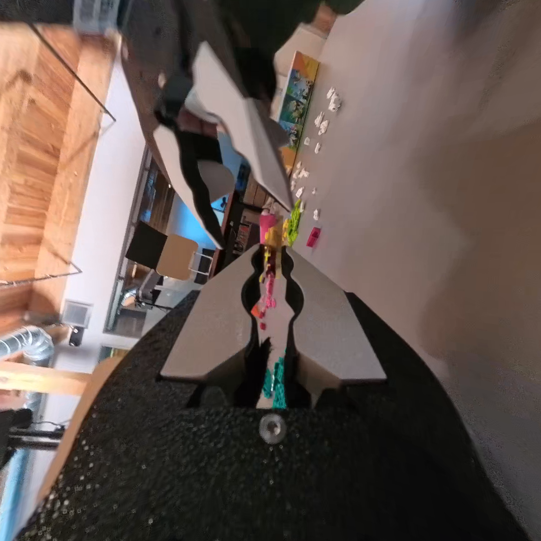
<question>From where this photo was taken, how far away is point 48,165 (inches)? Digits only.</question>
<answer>124.6</answer>
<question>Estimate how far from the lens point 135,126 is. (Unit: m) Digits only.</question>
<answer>3.550</answer>
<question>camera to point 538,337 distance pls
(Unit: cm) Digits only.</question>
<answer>7.2</answer>
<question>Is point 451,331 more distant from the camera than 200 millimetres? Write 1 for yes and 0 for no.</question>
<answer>0</answer>
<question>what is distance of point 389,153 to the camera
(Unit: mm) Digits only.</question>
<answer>173</answer>
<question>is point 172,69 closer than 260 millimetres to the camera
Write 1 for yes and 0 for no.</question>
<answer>1</answer>
